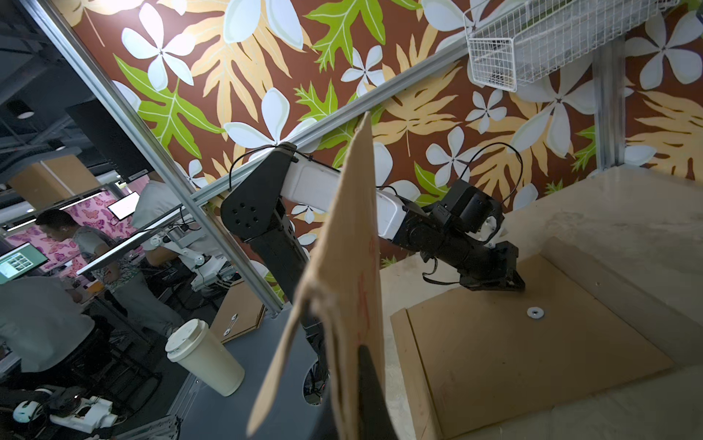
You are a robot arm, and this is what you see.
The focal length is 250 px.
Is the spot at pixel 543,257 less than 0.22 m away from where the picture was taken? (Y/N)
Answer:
N
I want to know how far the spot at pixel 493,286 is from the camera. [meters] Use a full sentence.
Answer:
From the viewpoint of this photo, the spot at pixel 493,286 is 0.427 m away.
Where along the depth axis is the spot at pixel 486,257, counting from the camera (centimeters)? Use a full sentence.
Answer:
From the viewpoint of this photo, the spot at pixel 486,257 is 41.6 cm away.
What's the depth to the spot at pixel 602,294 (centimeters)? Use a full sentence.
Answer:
The camera sees the spot at pixel 602,294 at a depth of 39.7 cm.
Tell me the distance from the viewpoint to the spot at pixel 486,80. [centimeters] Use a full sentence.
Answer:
From the viewpoint of this photo, the spot at pixel 486,80 is 52.3 cm away.
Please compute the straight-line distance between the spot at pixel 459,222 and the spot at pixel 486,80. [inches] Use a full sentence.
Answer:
The estimated distance from the spot at pixel 486,80 to the spot at pixel 459,222 is 13.0 in.
